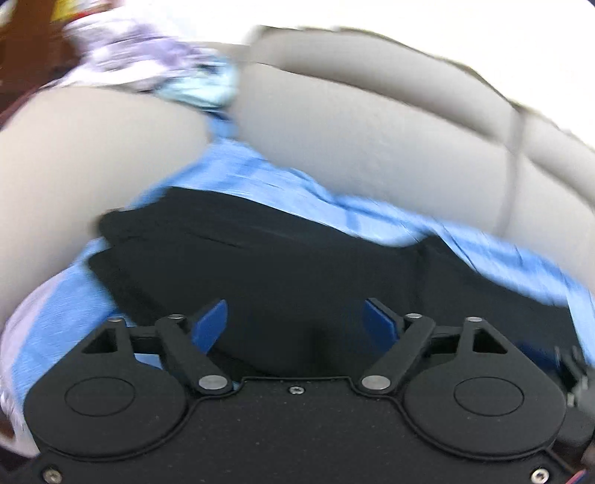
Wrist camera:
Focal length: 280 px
[request] Who is nearer to the camera, the spot at pixel x=275, y=153 or the spot at pixel x=360, y=451?
[reply] The spot at pixel x=360, y=451.
[request] What's nearer the camera in this picture, the spot at pixel x=258, y=256 or the spot at pixel x=176, y=363?
[reply] The spot at pixel x=176, y=363.
[request] Give me the range from the camera to the spot at pixel x=400, y=223. A rough figure will do.
[reply] About 494 mm.
[request] Find the real distance, not the image one, between the spot at pixel x=275, y=153 and the spot at pixel x=400, y=223. A rough figure will do.
[reply] About 283 mm.
[request] How far is the spot at pixel x=469, y=180 from me, looking through this camera? A rough figure will do.
[reply] About 515 mm.
[request] How long would a straight line from the spot at pixel x=294, y=133 to the spot at pixel x=469, y=180 be? A rough figure will do.
[reply] About 389 mm.
